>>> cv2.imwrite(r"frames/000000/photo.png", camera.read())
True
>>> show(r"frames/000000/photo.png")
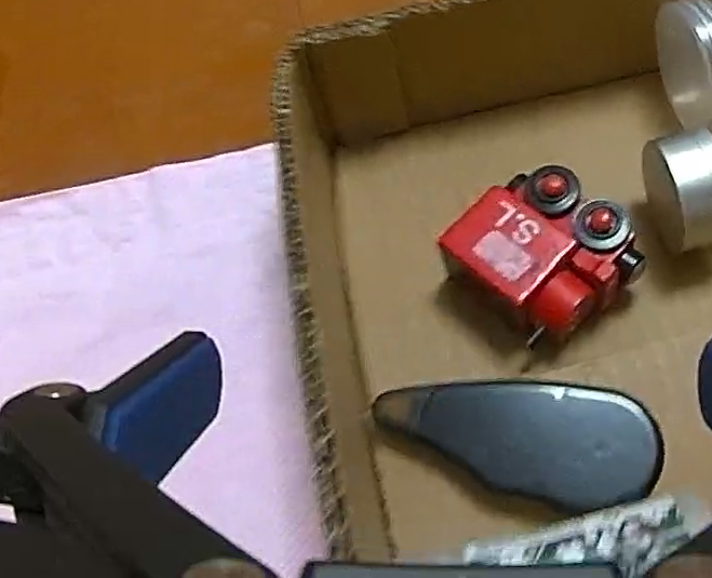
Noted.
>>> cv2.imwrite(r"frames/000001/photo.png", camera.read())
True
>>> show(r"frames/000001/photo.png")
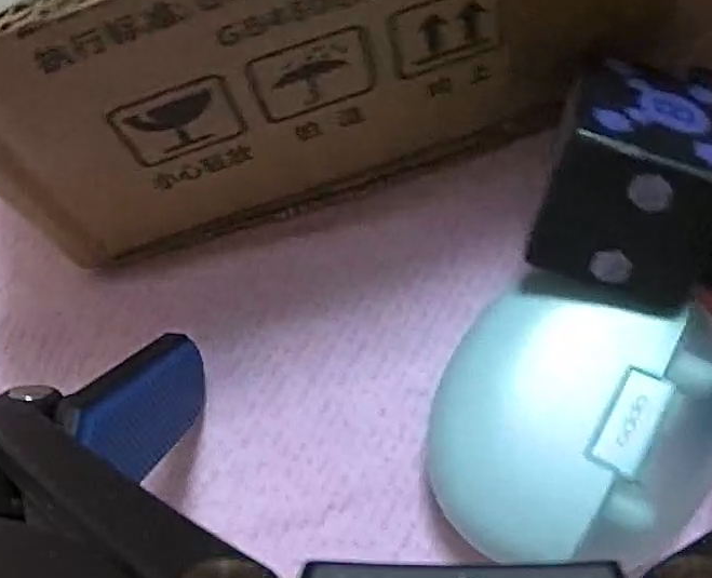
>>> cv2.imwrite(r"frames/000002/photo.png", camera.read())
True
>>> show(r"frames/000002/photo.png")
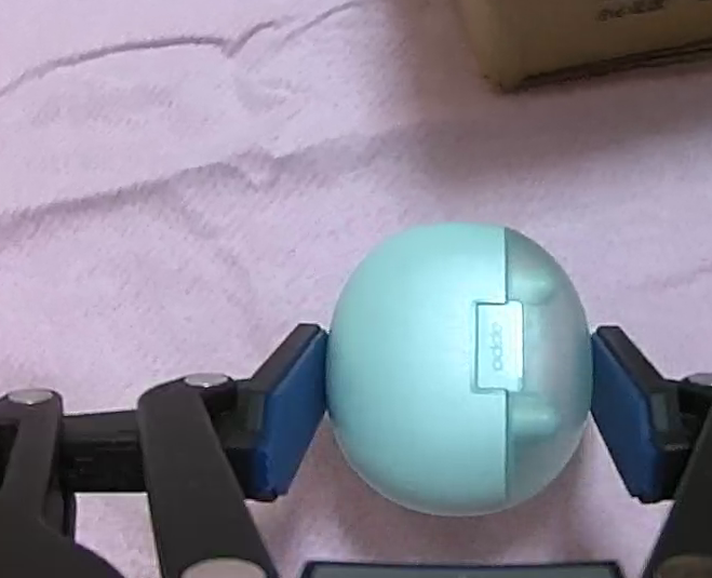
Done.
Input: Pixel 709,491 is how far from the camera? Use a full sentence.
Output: Measured from the camera, pixel 709,491 is 3.0 inches away.
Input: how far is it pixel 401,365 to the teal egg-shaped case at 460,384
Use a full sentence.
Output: The distance separating pixel 401,365 and the teal egg-shaped case at 460,384 is roughly 0.4 inches.
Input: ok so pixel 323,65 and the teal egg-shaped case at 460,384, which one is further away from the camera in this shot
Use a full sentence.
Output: Of pixel 323,65 and the teal egg-shaped case at 460,384, the more distant from the viewpoint is pixel 323,65.
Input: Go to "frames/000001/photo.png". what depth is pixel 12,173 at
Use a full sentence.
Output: Pixel 12,173 sits 5.0 inches from the camera.
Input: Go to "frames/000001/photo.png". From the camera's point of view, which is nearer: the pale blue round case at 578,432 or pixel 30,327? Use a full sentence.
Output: Of the two, the pale blue round case at 578,432 and pixel 30,327, the one nearest the camera is the pale blue round case at 578,432.
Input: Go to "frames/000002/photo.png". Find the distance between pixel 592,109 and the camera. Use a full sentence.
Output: Pixel 592,109 has a depth from the camera of 8.0 inches.
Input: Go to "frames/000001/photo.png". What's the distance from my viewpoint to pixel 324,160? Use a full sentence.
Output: From where the picture was taken, pixel 324,160 is about 6.0 inches away.
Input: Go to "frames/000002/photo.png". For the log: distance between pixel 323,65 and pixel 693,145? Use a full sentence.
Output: The distance of pixel 323,65 from pixel 693,145 is about 4.1 inches.
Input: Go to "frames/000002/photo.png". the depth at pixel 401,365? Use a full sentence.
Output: Looking through the camera, pixel 401,365 is about 5.6 inches away.
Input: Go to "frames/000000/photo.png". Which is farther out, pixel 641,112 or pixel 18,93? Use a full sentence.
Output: Depth comparison of pixel 641,112 and pixel 18,93: the farther is pixel 18,93.
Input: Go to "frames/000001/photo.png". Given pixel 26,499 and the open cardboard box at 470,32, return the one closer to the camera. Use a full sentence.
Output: For pixel 26,499 versus the open cardboard box at 470,32, closer to the camera is pixel 26,499.
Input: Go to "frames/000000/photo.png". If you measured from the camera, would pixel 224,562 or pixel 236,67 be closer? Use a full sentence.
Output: Between pixel 224,562 and pixel 236,67, the one that comes first in depth is pixel 224,562.
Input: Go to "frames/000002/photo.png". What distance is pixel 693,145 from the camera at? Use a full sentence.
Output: The camera's distance to pixel 693,145 comes out to 7.7 inches.
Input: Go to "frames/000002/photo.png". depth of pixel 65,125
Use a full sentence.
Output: The scene depth at pixel 65,125 is 8.8 inches.
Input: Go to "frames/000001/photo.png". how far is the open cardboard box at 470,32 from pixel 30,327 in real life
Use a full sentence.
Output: From pixel 30,327 to the open cardboard box at 470,32 it is 4.4 inches.
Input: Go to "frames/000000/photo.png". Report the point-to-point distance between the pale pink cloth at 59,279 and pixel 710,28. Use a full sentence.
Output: In the real scene, the pale pink cloth at 59,279 and pixel 710,28 are separated by 10.8 inches, point to point.
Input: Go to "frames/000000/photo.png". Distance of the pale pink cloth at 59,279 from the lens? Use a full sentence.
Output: The camera sees the pale pink cloth at 59,279 at a depth of 12.8 inches.
